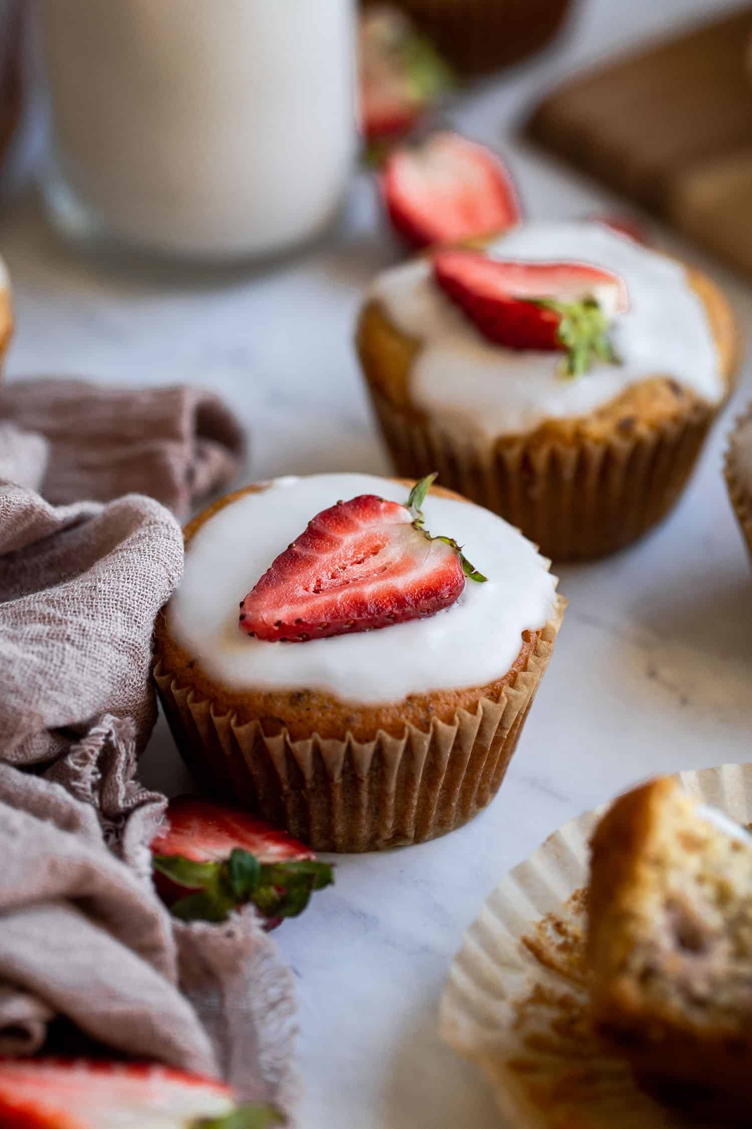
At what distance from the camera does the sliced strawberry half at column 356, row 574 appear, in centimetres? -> 35.6 cm
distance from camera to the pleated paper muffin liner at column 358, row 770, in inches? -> 14.1 in
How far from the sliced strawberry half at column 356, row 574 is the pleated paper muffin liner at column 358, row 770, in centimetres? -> 3.5 cm
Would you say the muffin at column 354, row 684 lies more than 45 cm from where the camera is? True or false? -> false
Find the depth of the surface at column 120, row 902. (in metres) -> 0.326 m
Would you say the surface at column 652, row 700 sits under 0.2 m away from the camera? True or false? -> false
